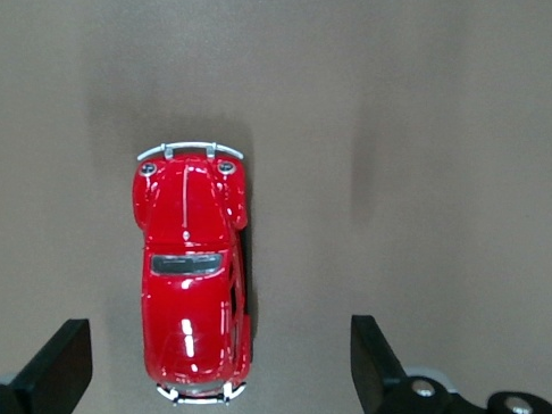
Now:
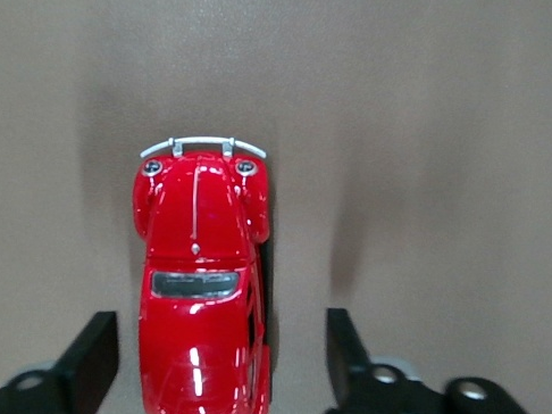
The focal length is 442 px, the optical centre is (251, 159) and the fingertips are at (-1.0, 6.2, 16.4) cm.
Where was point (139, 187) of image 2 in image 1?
[137, 185]
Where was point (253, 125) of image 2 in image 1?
[232, 130]
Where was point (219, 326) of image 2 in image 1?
[207, 298]
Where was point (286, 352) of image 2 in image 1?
[265, 320]
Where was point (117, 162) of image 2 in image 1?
[117, 163]
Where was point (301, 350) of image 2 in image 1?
[277, 319]
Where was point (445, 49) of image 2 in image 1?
[392, 64]
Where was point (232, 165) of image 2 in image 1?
[214, 165]
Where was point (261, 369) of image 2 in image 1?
[243, 333]
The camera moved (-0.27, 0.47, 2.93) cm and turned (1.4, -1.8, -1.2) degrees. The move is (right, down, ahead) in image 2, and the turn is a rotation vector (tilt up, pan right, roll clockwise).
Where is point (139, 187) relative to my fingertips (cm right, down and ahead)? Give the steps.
Same point in image 1: (137, 185)
Lens distortion: small
With the camera's turn undone = (137, 185) rotated by (-1.4, 1.8, 1.2) degrees = (151, 193)
Disparity in x = 151 - 139 = 12 px
Pixels from centre = 151 - 251 = -100 px
Depth = (focal length * move right - pixels from centre * move ahead) / disparity = (442 * (-0.27) - (-100) * 2.93) / 12 = (-119.34 - (-293)) / 12 = 173.66 / 12 = 14.5 cm
Right of the camera = (x - centre x) * depth / focal length = (139 - 251) * 14.5 / 442 = -3.7 cm
Down from the camera = (y - centre y) * depth / focal length = (187 - 159) * 14.5 / 442 = 0.9 cm
From the fingertips = (right, down, depth) - fingertips = (-3.7, 0.9, 14.5) - (-1.0, 6.2, 16.4) = (-2.7, -5.3, -1.9) cm
Between the fingers? no
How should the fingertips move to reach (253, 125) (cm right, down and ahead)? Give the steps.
Same point in image 1: (232, 130)
Lens distortion: small
With the camera's turn undone = (232, 130) rotated by (-1.4, 1.8, 1.2) degrees = (246, 141)
Disparity in y = 141 - 125 = 16 px
Pixels from centre = 141 - 159 = -18 px
Depth = (focal length * move down - pixels from centre * move ahead) / disparity = (442 * 0.47 - (-18) * 2.93) / 16 = (207.74 - (-52.74)) / 16 = 260.48 / 16 = 16.3 cm
Right of the camera = (x - centre x) * depth / focal length = (253 - 251) * 16.3 / 442 = 0.1 cm
Down from the camera = (y - centre y) * depth / focal length = (125 - 159) * 16.3 / 442 = -1.3 cm
From the fingertips = (right, down, depth) - fingertips = (0.1, -1.3, 16.3) - (-1.0, 6.2, 16.4) = (1.1, -7.5, -0.1) cm
Between the fingers? no
